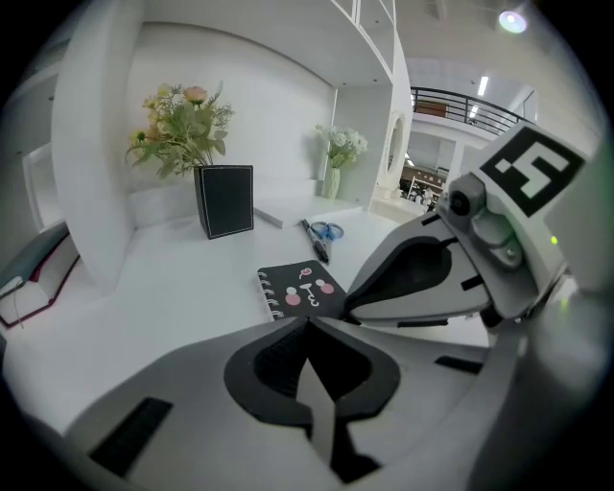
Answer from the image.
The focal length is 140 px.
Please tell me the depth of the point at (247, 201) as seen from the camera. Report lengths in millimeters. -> 240 mm
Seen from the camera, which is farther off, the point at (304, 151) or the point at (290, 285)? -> The point at (304, 151)
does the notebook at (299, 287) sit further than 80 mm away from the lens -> Yep
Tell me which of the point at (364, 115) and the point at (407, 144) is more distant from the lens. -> The point at (407, 144)
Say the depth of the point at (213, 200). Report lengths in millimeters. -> 197 mm
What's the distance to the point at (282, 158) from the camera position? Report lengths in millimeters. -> 449 mm
